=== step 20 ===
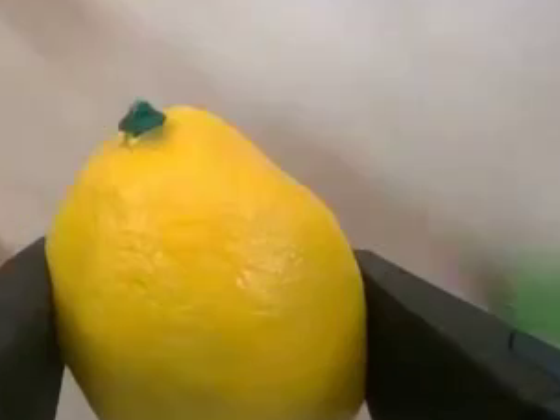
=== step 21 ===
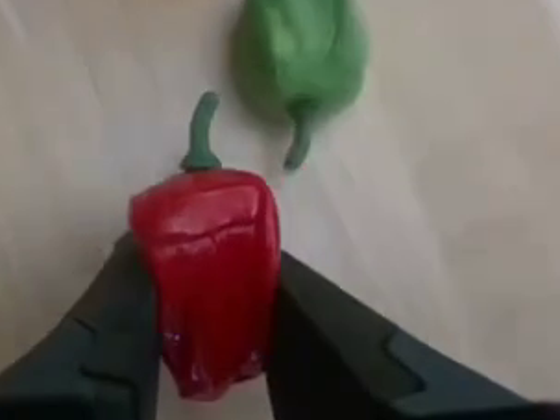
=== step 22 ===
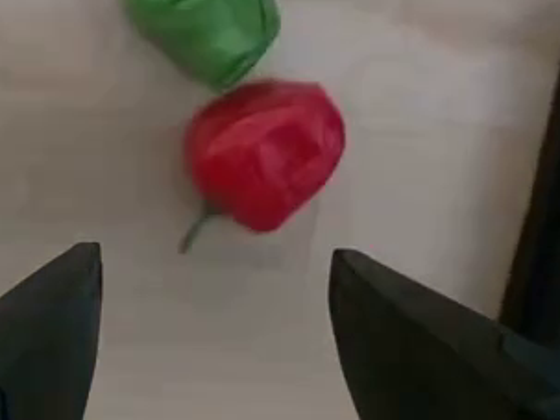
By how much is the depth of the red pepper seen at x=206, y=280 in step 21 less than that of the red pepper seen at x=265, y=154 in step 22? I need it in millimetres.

35mm

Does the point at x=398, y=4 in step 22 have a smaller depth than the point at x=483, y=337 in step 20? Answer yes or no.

no

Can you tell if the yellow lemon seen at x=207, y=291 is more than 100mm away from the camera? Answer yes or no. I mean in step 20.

no

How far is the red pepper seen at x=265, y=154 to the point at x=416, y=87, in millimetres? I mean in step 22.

50mm

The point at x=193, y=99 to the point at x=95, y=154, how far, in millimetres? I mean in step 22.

26mm

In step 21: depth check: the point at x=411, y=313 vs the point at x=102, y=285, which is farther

the point at x=411, y=313

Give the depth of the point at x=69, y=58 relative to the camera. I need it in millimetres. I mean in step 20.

191mm

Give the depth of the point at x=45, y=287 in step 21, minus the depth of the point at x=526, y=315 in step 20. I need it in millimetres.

-77mm

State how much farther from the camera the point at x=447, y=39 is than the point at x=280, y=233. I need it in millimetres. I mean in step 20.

100mm

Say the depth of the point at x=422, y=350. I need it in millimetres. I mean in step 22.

81mm

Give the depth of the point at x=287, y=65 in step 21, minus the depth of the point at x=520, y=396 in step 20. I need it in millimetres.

40mm

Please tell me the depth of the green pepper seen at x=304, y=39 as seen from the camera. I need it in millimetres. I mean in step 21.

110mm

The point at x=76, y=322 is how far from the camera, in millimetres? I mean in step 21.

71mm

